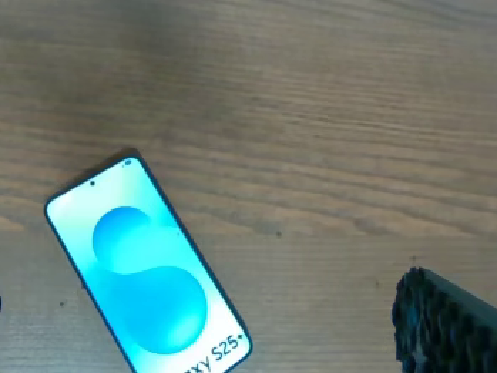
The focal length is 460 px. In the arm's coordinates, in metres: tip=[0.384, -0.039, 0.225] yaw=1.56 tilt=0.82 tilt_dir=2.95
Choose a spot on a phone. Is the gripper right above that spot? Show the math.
Phone: pixel (167, 309)
Going straight down, the gripper lands at: (125, 295)
Error right in the picture ≈ 0.028 m
Error up in the picture ≈ -0.009 m
Picture right, in the arm's axes = (cos(yaw), sin(yaw)) = (cos(1.56), sin(1.56)) = (0.011, 1.000)
Picture up, in the arm's axes = (-sin(yaw), cos(yaw)) = (-1.000, 0.011)
Move = error right · picture right + error up · picture up = 0.028 · (0.011, 1.000) + (-0.009) · (-1.000, 0.011) = (0.009, 0.028) m
Target = tip + move = (0.384, -0.039) + (0.009, 0.028) = (0.393, -0.011) m
Length of the move = √(0.009² + 0.028²) = 0.029 m
Lined up (within 0.02 m)? 0.029 ≥ 0.02, so no
